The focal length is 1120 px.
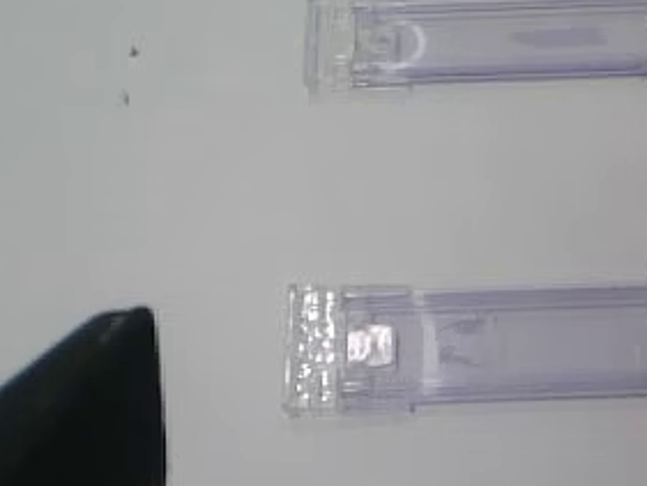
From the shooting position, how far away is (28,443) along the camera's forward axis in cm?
9.5

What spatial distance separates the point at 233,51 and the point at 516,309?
13.8 cm

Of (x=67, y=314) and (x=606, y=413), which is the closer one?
(x=606, y=413)

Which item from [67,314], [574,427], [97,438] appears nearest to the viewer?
[97,438]

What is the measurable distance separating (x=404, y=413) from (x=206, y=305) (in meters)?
0.069

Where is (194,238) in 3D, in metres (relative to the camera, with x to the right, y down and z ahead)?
(-0.040, -0.002, 0.364)

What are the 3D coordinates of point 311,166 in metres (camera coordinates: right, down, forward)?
(-0.004, -0.025, 0.371)

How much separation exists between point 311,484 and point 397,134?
116 mm

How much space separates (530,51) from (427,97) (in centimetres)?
4.1

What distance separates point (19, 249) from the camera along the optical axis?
370 mm

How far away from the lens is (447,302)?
1.123ft

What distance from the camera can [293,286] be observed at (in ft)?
1.151

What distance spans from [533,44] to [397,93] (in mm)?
51

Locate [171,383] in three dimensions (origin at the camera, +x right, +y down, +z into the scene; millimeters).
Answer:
(-43, 40, 342)

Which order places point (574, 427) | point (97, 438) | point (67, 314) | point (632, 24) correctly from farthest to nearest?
point (632, 24) > point (67, 314) > point (574, 427) > point (97, 438)

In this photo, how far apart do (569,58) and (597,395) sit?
0.397 ft

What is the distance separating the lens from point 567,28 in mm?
386

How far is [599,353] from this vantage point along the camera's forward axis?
32.9cm

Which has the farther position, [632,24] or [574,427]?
[632,24]

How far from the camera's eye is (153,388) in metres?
0.122

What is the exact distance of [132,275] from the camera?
14.20 inches

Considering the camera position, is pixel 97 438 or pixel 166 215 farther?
pixel 166 215

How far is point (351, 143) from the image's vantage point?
0.374m
